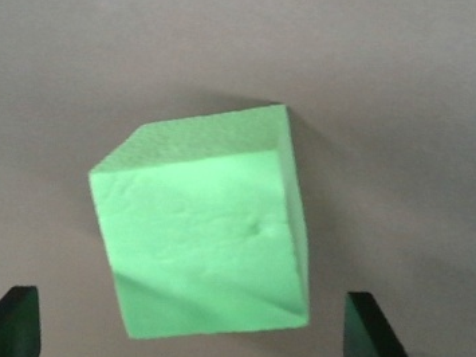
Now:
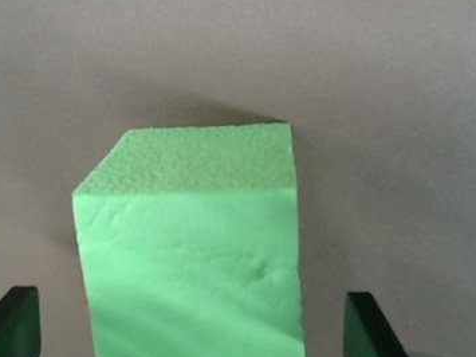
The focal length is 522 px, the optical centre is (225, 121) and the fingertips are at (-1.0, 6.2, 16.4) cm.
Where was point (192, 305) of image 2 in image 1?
[199, 263]
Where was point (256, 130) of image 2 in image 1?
[254, 112]
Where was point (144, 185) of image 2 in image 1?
[149, 161]
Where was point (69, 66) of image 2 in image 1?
[86, 73]
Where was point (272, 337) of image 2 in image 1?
[274, 288]
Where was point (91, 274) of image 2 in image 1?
[112, 242]
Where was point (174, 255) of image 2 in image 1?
[179, 219]
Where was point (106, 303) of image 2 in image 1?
[126, 267]
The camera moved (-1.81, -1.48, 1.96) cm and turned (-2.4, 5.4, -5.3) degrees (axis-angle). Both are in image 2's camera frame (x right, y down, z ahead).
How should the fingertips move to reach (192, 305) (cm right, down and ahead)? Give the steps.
In image 1: (199, 263)
Lens distortion: small
Without the rotation = (199, 263) rotated by (2.4, -5.4, 5.3) degrees = (138, 236)
Disparity in y = 236 − 305 = -69 px
Pixels from centre = 236 − 121 = 115 px
Depth = (focal length × move down − pixels from centre × move ahead) / disparity = (522 × (-1.48) − 115 × 1.96) / (-69) = (-772.56 − 225.4) / (-69) = -997.96 / (-69) = 14.5 cm
Right of the camera = (x − centre x) × depth / focal length = (192 − 225) × 14.5 / 522 = -0.9 cm
Down from the camera = (y − centre y) × depth / focal length = (305 − 121) × 14.5 / 522 = 5.1 cm
Offset = (right, down, depth) − fingertips = (-0.9, 5.1, 14.5) − (-1.0, 6.2, 16.4) = (0.1, -1.1, -1.9) cm
If I closed now, would that point be between the fingertips? maybe
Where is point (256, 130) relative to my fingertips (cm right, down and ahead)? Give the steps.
In image 1: (254, 112)
Lens distortion: small
Without the rotation = (254, 112) rotated by (2.4, -5.4, 5.3) degrees = (207, 91)
Disparity in x = 207 − 256 = -49 px
Pixels from centre = 207 − 225 = -18 px
Depth = (focal length × move right − pixels from centre × move ahead) / disparity = (522 × (-1.81) − (-18) × 1.96) / (-49) = (-944.82 − (-35.28)) / (-49) = -909.54 / (-49) = 18.6 cm
Right of the camera = (x − centre x) × depth / focal length = (256 − 225) × 18.6 / 522 = 1.1 cm
Down from the camera = (y − centre y) × depth / focal length = (130 − 121) × 18.6 / 522 = 0.3 cm
Offset = (right, down, depth) − fingertips = (1.1, 0.3, 18.6) − (-1.0, 6.2, 16.4) = (2.1, -5.9, 2.2) cm
If I closed now, would that point be between the fingertips? no
